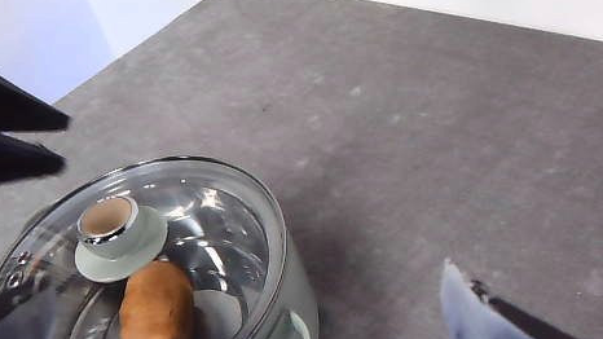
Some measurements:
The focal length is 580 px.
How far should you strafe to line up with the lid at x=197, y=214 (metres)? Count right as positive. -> -0.049
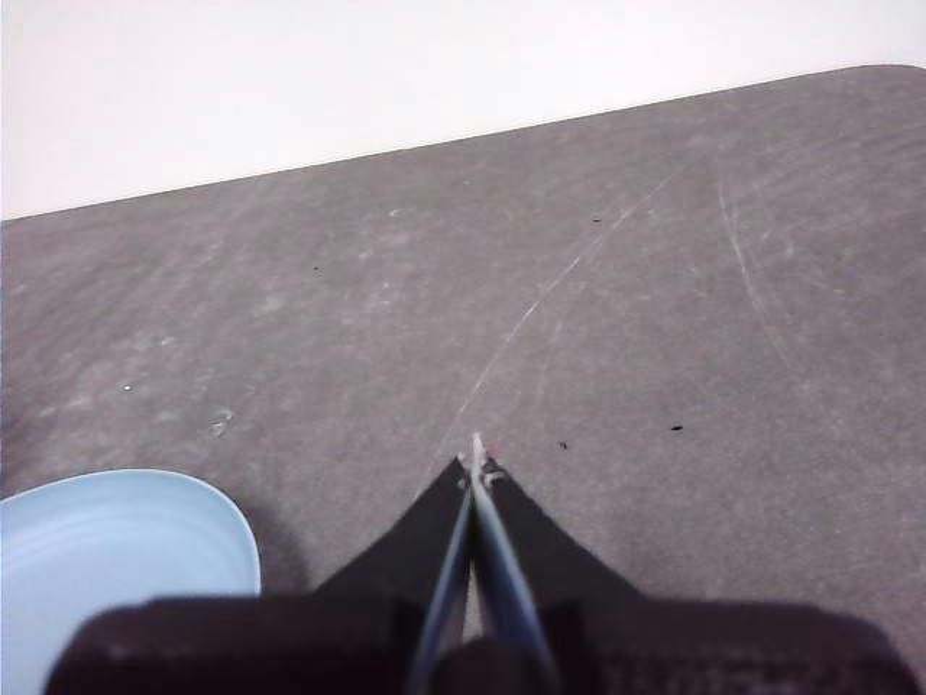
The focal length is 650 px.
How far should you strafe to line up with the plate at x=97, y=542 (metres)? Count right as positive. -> -0.171
